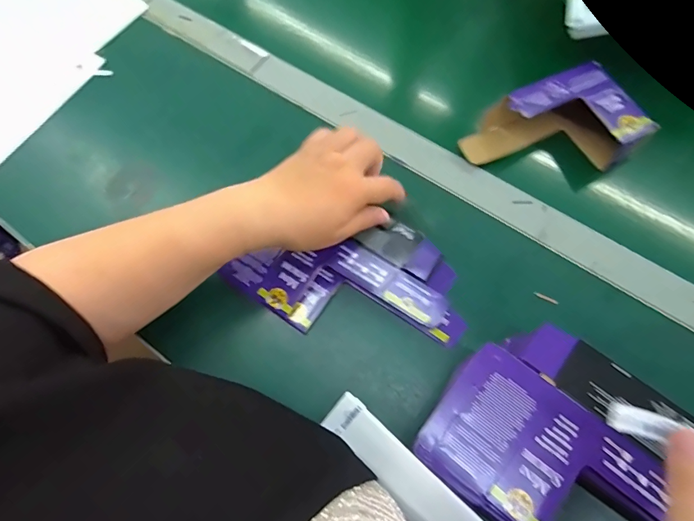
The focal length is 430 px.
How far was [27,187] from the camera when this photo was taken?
49.0 centimetres

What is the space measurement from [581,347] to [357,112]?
1.064 ft

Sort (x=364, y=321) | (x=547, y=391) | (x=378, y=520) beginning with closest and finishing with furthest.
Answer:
1. (x=378, y=520)
2. (x=547, y=391)
3. (x=364, y=321)

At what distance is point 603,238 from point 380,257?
22.0cm

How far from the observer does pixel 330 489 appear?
0.245 meters

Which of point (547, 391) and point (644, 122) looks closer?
point (547, 391)

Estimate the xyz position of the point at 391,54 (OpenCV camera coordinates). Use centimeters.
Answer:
(9.8, -45.3, 94.3)

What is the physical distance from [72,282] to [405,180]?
31.0 centimetres

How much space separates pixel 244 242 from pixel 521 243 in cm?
26.5

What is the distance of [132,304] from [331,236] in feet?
0.559

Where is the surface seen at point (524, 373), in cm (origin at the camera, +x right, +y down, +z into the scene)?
(13.3, 8.4, 32.1)

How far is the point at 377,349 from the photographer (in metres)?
0.393

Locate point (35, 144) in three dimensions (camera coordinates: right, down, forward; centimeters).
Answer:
(-36.0, -13.4, 49.4)

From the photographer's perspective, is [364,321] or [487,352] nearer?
[487,352]

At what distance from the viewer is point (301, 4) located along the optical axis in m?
1.037

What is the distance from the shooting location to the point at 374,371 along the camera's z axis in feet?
1.270

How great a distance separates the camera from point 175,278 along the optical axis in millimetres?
346

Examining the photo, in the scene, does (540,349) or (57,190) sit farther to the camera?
(57,190)

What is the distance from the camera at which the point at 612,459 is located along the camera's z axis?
0.297 meters

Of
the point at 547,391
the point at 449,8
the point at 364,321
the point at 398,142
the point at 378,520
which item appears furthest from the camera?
the point at 449,8

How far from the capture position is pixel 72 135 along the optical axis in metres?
0.506

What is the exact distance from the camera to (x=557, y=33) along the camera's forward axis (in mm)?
655

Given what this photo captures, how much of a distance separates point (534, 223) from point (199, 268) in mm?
315
